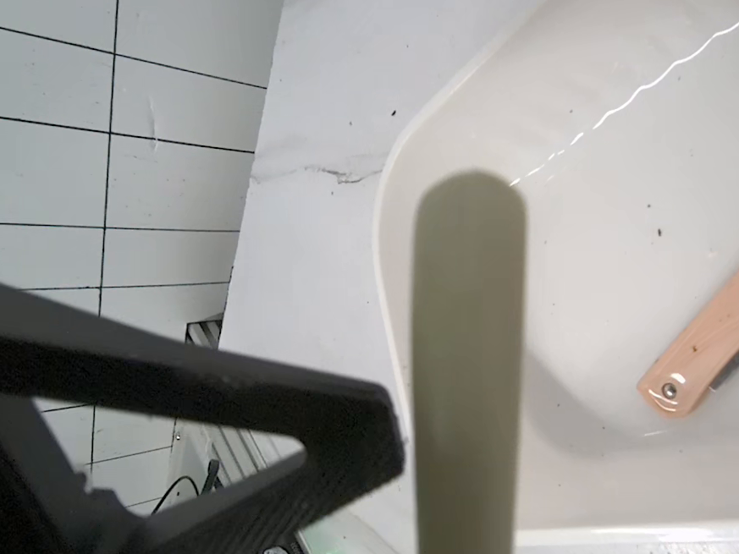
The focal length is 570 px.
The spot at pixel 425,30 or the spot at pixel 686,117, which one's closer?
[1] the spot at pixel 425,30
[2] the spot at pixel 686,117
[2]
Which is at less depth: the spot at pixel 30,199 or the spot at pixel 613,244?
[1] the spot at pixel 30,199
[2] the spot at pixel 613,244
[2]
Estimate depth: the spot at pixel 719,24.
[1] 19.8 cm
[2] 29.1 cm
[1]
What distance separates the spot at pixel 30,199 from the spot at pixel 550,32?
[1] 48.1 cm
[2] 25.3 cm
[1]
